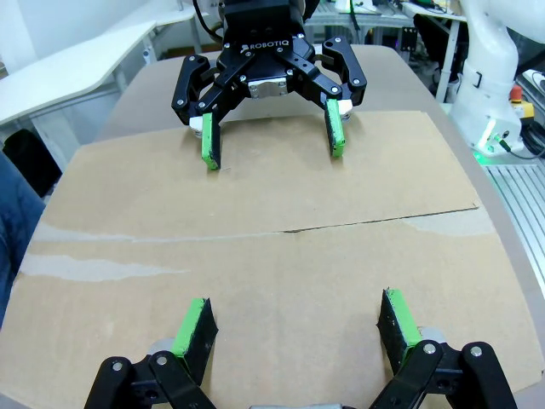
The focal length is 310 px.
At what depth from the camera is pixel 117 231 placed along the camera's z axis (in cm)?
19.7

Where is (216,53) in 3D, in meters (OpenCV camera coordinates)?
(-0.127, -0.355, 0.636)

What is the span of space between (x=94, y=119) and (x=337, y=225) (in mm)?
1891

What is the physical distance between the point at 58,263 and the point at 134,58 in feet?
5.649

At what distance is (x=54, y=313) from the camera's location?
150mm

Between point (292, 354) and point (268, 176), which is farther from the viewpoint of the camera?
point (268, 176)

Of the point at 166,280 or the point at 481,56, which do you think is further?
the point at 481,56

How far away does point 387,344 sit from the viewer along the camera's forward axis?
0.397 feet

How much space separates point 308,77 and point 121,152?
0.178 meters

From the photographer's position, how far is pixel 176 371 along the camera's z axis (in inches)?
3.33

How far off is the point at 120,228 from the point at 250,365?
0.429ft

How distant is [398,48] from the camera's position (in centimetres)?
139.9

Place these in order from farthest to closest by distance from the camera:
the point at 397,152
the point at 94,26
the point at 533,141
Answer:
1. the point at 94,26
2. the point at 533,141
3. the point at 397,152

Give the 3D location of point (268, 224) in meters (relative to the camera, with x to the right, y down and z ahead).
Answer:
(-0.002, 0.009, 0.192)

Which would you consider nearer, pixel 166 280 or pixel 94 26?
pixel 166 280

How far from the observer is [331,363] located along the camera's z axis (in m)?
0.129

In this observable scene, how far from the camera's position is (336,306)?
0.149 meters

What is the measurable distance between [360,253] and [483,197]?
0.262 meters

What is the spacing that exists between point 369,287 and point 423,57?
2.699m

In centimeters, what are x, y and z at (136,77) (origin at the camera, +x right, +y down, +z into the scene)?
(-30.6, -29.5, 60.7)

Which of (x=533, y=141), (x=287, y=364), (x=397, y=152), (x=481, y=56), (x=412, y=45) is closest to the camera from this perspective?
(x=287, y=364)

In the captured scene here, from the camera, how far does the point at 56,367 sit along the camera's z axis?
0.128 m

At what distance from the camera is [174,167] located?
0.237 metres
